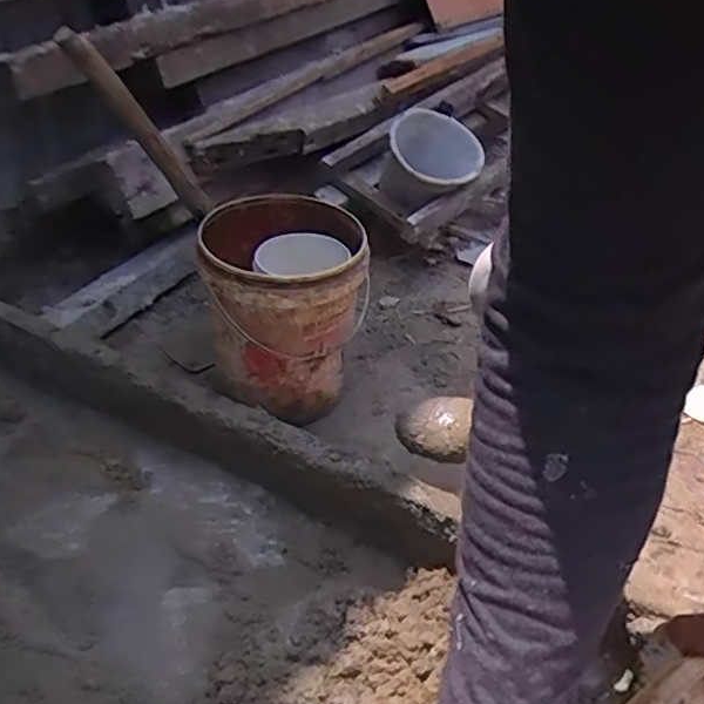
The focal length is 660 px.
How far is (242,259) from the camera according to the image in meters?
1.274

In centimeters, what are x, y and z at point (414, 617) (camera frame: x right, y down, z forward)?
(9.2, 38.9, 96.2)

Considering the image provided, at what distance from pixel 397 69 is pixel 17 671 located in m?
2.048

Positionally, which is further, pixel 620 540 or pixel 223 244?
pixel 223 244

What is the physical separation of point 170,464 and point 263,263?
40.7 cm

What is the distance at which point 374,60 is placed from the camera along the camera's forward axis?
225.7 centimetres

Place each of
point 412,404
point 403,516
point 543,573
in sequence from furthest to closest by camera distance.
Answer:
point 412,404, point 403,516, point 543,573

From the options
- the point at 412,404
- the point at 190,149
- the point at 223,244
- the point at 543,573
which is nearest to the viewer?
the point at 543,573

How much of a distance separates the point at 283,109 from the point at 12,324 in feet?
3.236

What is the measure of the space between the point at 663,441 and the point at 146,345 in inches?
49.65

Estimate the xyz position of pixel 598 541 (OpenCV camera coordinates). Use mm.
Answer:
(120, 92, 319)

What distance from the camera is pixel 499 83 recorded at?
234.2 cm

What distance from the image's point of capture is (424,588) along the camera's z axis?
1015mm

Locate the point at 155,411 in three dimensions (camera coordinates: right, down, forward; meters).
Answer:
(-0.370, 0.111, 1.231)

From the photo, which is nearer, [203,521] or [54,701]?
[54,701]

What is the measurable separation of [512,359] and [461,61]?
226.2 cm

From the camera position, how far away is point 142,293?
1.556 meters

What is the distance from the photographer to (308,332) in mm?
1165

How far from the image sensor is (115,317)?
1.484m

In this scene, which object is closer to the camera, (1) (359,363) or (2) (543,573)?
(2) (543,573)

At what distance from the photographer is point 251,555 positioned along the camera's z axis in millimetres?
1085

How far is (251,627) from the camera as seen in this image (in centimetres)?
97.5

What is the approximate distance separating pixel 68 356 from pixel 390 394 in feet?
2.131
